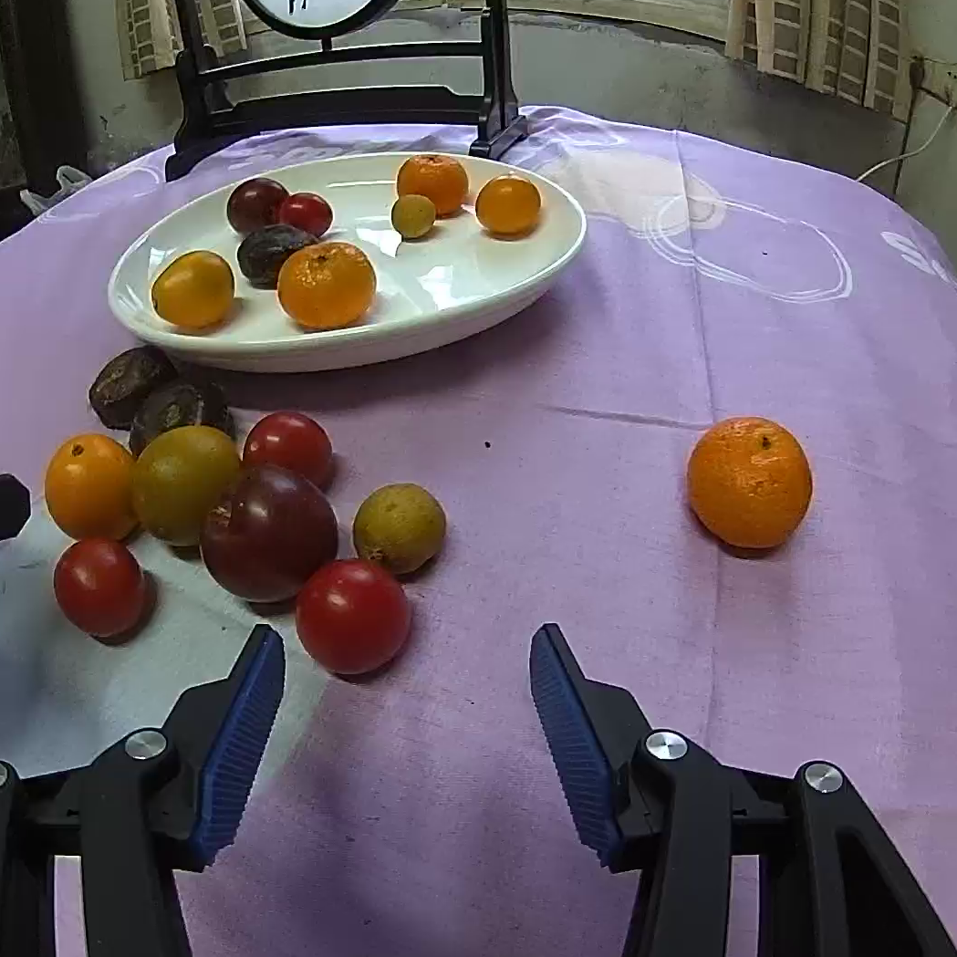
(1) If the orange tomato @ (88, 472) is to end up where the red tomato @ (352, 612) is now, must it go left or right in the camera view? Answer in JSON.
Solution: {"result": "right"}
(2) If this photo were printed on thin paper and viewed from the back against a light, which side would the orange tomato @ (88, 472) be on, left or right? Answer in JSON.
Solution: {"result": "right"}
